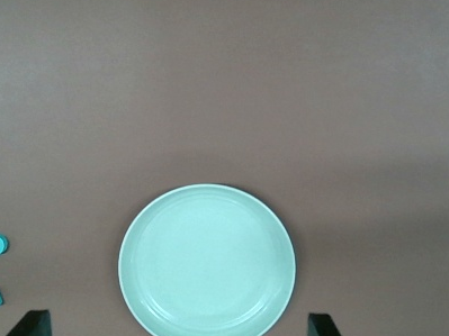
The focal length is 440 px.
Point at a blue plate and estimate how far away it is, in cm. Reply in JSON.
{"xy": [207, 253], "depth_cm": 50.7}
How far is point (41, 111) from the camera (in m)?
0.494
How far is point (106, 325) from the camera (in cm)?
52.5
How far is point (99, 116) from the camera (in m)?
0.493
